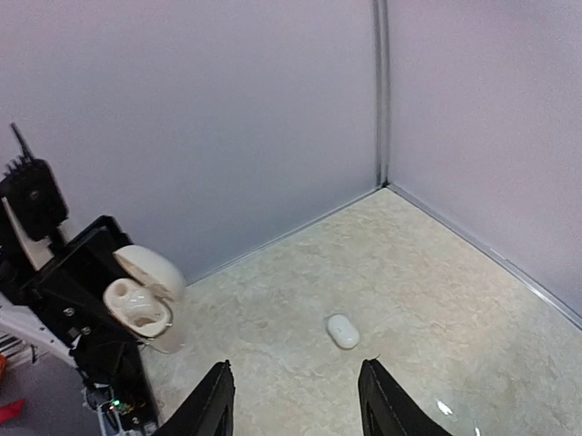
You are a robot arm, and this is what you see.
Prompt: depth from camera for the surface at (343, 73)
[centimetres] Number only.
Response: 63.8

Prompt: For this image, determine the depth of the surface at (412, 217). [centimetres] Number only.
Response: 71.3

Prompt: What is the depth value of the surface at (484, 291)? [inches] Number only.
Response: 20.4

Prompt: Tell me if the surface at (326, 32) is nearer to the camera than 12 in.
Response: No.

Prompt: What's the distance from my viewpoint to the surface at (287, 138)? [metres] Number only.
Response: 0.654

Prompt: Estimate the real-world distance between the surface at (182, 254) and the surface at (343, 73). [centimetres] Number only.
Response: 54.1

